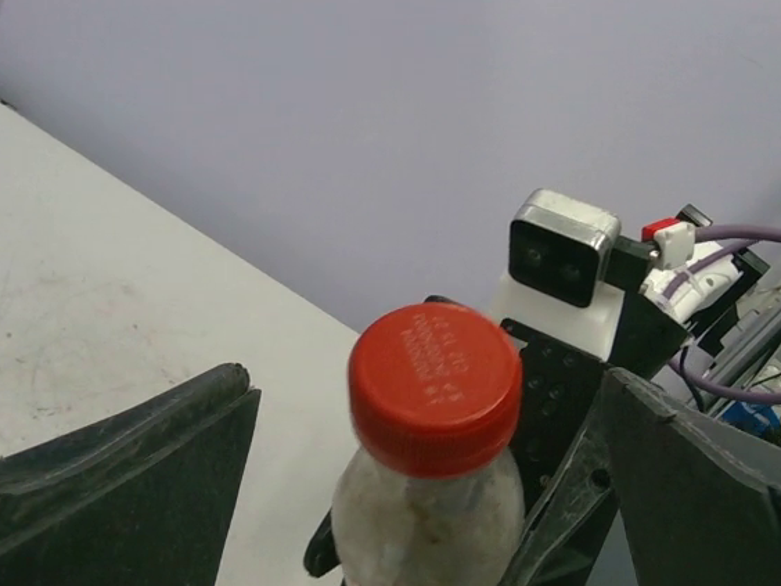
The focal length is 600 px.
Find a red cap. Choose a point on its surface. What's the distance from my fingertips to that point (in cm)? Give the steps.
Where the fingertips would meet: pixel (423, 377), depth ≈ 14.9 cm
Red cap: pixel (432, 358), depth ≈ 13.2 cm
Ahead = object depth - fingertip depth = 13.2 - 14.9 = -1.7 cm
Right of the fingertips ≈ 0.3 cm
Down from the fingertips ≈ -0.6 cm
Total distance = √(ahead² + right² + down²) = √((-1.7)² + 0.3² + (-0.6)²) = 1.8 cm
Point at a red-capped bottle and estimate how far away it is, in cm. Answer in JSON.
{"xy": [428, 499], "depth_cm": 14.5}
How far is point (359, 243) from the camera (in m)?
0.81
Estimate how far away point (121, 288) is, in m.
0.60
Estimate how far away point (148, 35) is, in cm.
74.3
